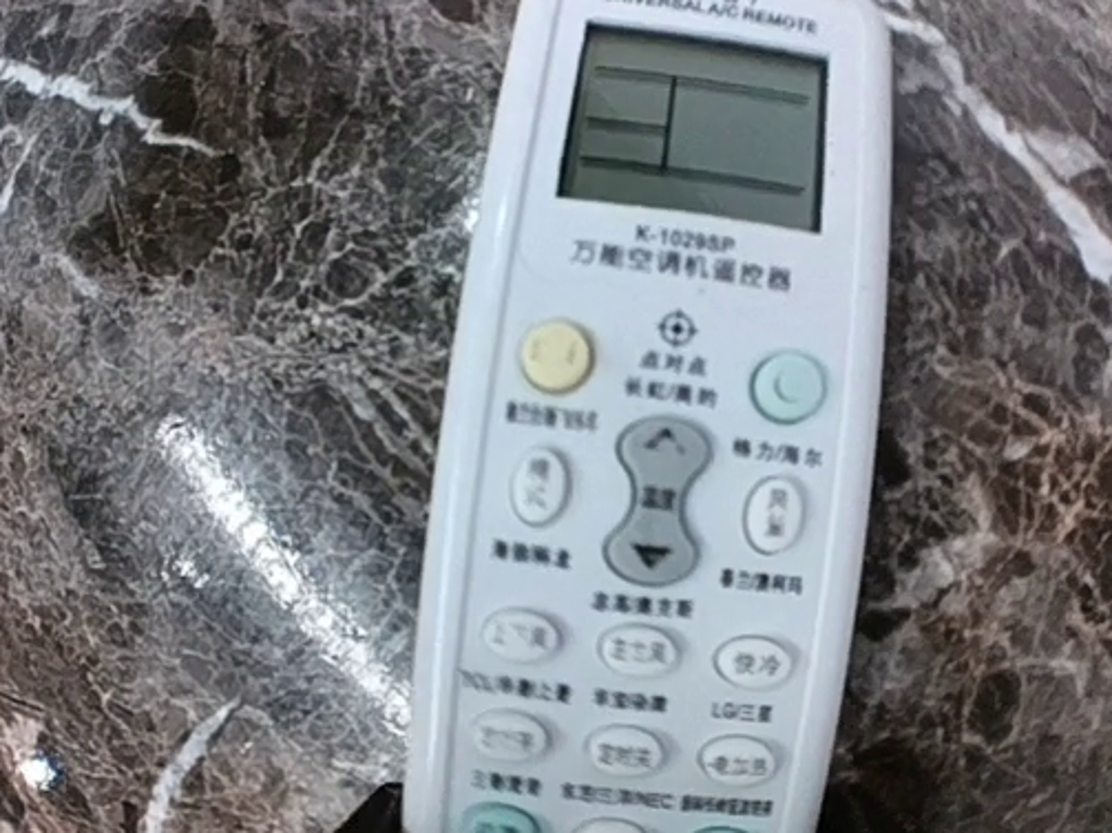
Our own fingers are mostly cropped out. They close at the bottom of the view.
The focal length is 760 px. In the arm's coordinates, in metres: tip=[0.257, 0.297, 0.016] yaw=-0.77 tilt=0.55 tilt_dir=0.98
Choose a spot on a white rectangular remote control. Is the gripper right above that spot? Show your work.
White rectangular remote control: pixel (648, 511)
Going straight down, the gripper lands at: (622, 825)
Error right in the picture: about 0.005 m
Error up in the picture: about 0.044 m
Picture right, in the arm's axes = (cos(yaw), sin(yaw)) = (cos(-0.77), sin(-0.77)) = (0.718, -0.696)
Picture up, in the arm's axes = (-sin(yaw), cos(yaw)) = (0.696, 0.718)
Move = error right * picture right + error up * picture up = 0.005 * (0.718, -0.696) + 0.044 * (0.696, 0.718) = (0.034, 0.028) m
Goal = tip + move = (0.257, 0.297) + (0.034, 0.028) = (0.291, 0.325) m
Distance to move = sqrt(0.034^2 + 0.028^2) = 0.044 m
Lined up (within 0.02 m)? 0.044 >= 0.02, so no
